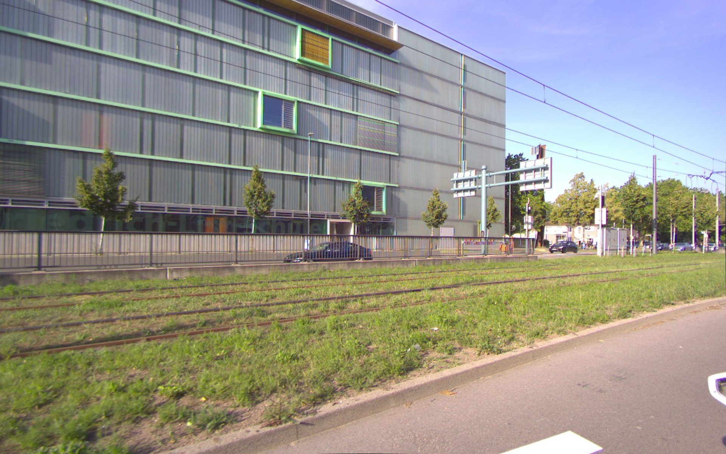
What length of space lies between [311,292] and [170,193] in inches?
1080

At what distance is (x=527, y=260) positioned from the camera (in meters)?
19.9

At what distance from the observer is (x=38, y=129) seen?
26.2 m

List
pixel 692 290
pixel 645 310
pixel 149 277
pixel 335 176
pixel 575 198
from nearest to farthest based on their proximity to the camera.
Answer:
pixel 645 310 < pixel 692 290 < pixel 149 277 < pixel 335 176 < pixel 575 198

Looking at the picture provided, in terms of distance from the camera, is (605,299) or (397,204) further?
(397,204)

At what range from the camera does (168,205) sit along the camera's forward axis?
1303 inches

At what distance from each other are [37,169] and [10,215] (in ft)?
11.3

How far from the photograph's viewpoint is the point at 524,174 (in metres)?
30.2

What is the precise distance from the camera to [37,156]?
26026mm

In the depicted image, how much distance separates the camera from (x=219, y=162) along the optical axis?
3296 centimetres

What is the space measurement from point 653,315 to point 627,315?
848 millimetres

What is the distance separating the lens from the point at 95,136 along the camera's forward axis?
28016 mm

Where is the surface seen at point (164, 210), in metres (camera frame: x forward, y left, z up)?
(30.75, 16.60, 1.56)

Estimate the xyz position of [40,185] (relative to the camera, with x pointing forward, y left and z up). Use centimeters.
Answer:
(2618, 2286, 300)

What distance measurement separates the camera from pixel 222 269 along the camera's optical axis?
472 inches

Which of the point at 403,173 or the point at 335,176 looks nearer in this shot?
the point at 335,176

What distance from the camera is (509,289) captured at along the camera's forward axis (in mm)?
8979

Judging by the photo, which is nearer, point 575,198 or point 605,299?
point 605,299

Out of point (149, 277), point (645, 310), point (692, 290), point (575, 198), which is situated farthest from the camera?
point (575, 198)

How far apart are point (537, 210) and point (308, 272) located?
190 ft

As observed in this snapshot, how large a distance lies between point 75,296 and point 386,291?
6505mm

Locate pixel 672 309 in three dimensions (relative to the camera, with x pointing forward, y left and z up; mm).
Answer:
(7017, -5776, -1444)

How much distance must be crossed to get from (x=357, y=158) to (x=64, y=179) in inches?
1026
